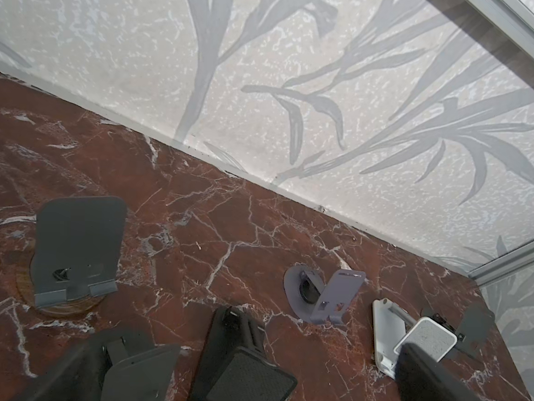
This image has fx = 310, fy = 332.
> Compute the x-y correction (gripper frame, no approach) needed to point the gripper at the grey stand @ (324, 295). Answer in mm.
right by 109 millimeters, down by 216 millimeters
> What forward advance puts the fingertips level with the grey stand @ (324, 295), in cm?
24.3 centimeters
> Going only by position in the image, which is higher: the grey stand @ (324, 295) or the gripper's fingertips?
the grey stand @ (324, 295)
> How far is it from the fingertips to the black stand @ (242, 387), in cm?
22.1 centimeters
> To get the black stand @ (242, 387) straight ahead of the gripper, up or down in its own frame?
down
